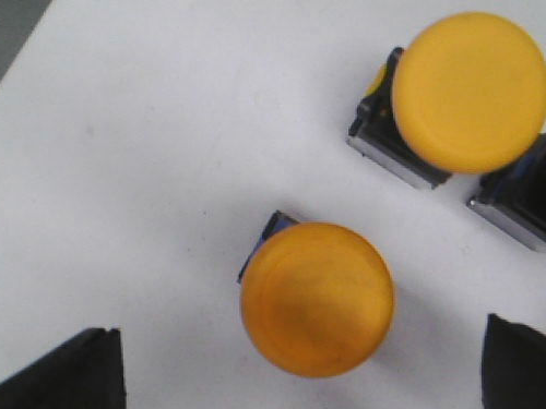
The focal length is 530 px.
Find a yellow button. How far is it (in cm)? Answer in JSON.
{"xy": [317, 288], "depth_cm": 13.0}
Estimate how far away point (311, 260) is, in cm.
13.0
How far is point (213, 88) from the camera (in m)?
0.200
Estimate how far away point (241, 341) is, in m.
0.205
